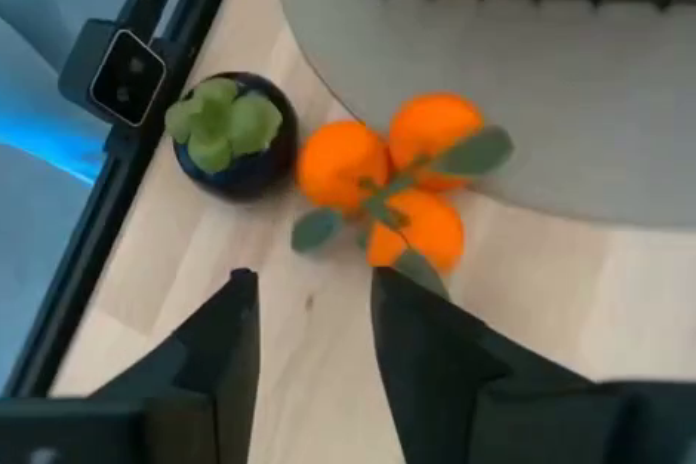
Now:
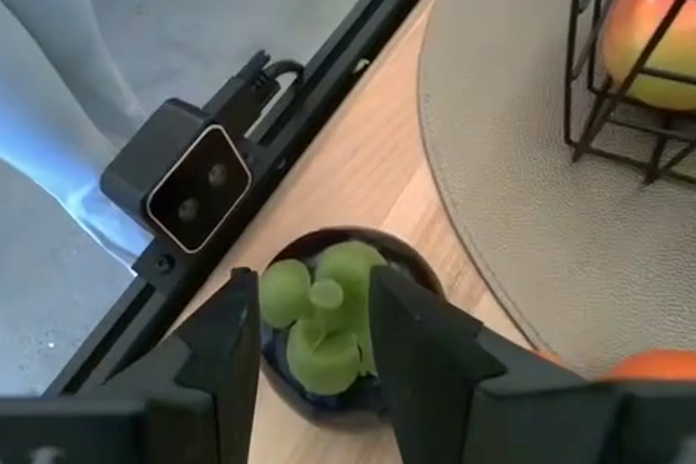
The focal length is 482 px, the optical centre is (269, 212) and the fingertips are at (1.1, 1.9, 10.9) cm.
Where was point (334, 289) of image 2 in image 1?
[198, 102]
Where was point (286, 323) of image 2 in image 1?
[186, 138]
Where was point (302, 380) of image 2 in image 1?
[203, 167]
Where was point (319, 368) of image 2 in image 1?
[211, 156]
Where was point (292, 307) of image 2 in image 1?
[186, 128]
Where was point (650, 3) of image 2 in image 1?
out of view
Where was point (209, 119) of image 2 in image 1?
[118, 26]
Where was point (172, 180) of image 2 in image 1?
[104, 73]
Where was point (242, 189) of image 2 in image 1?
[160, 74]
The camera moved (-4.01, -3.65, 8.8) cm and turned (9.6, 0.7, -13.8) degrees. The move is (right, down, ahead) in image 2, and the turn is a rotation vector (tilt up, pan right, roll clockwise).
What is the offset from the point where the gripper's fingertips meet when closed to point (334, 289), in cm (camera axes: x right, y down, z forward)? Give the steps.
Match in image 1: (198, 102)
Lens distortion: small
With the camera's turn undone = (198, 102) rotated by (-9.6, -0.7, 13.8) degrees = (212, 170)
Shift in x = 212 - 334 = -122 px
Pixels from centre = 212 - 269 = -57 px
Depth = (focal length × move right - pixels from centre × move ahead) / shift = (482 × (-4.01) - (-57) × 8.8) / (-122) = (-1932.82 - (-501.6)) / (-122) = -1431.22 / (-122) = 11.7 cm
Right of the camera = (x - centre x) × depth / focal length = (334 - 269) × 11.7 / 482 = 1.6 cm
Down from the camera = (y - centre y) × depth / focal length = (289 - 212) × 11.7 / 482 = 1.9 cm
From the fingertips = (right, down, depth) - fingertips = (1.6, 1.9, 11.7) - (1.1, 1.9, 10.9) = (0.5, 0.0, 0.8) cm
Between the fingers? maybe
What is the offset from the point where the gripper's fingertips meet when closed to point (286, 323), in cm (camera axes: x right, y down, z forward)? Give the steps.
Match in image 1: (186, 138)
Lens distortion: small
With the camera's turn undone = (186, 138) rotated by (-9.6, -0.7, 13.8) degrees = (191, 200)
Shift in y = 200 - 323 = -123 px
Pixels from centre = 200 - 212 = -12 px
Depth = (focal length × move down - pixels from centre × move ahead) / shift = (482 × (-3.65) - (-12) × 8.8) / (-123) = (-1759.3 - (-105.6)) / (-123) = -1653.7 / (-123) = 13.4 cm
Right of the camera = (x - centre x) × depth / focal length = (286 - 269) × 13.4 / 482 = 0.5 cm
Down from the camera = (y - centre y) × depth / focal length = (323 - 212) × 13.4 / 482 = 3.1 cm
From the fingertips = (right, down, depth) - fingertips = (0.5, 3.1, 13.4) - (1.1, 1.9, 10.9) = (-0.6, 1.2, 2.5) cm
Between the fingers? no
